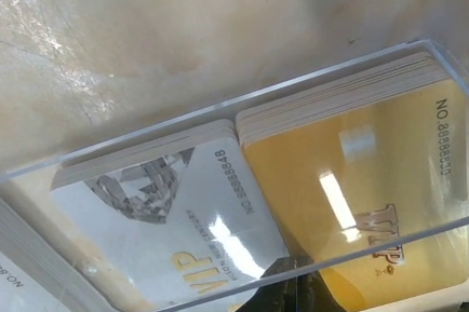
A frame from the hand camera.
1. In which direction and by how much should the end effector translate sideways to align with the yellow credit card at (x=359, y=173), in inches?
right by 0.7 inches
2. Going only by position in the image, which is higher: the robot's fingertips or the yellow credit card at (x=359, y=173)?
the yellow credit card at (x=359, y=173)
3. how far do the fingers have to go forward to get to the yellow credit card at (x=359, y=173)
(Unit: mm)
5 millimeters
